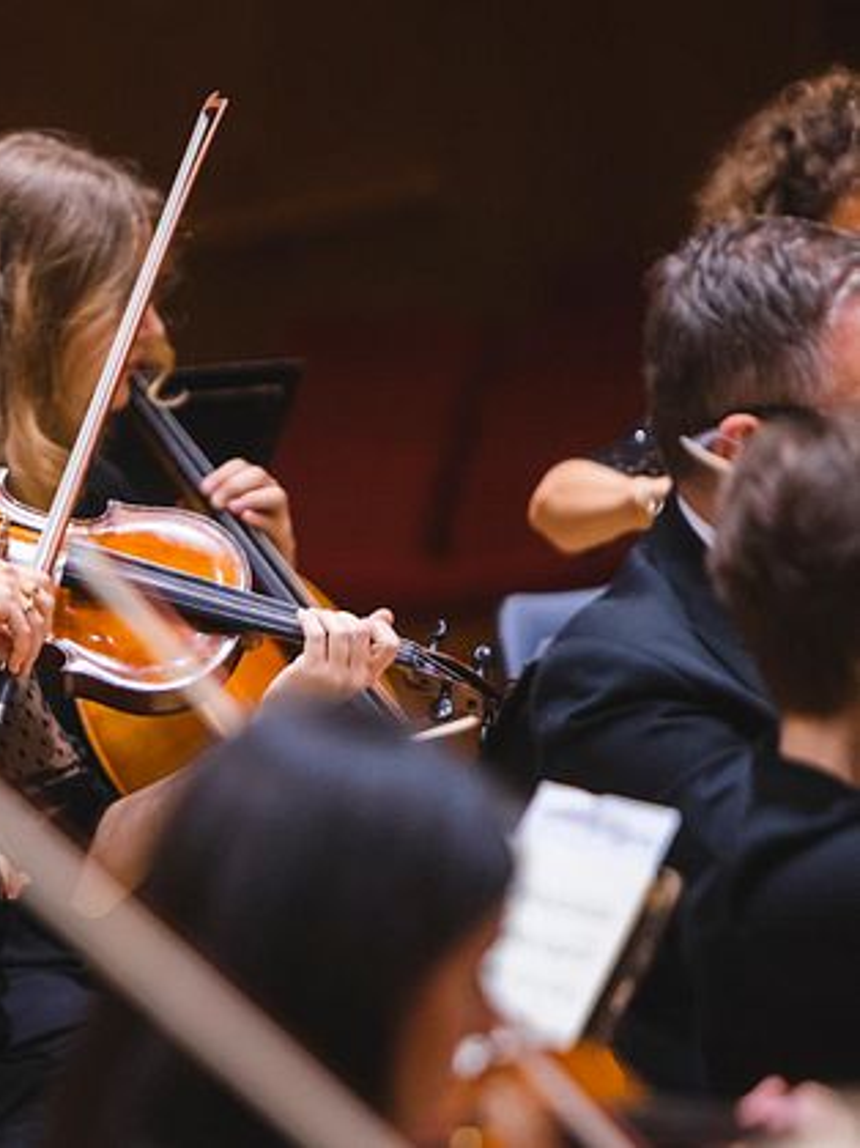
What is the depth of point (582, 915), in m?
5.616
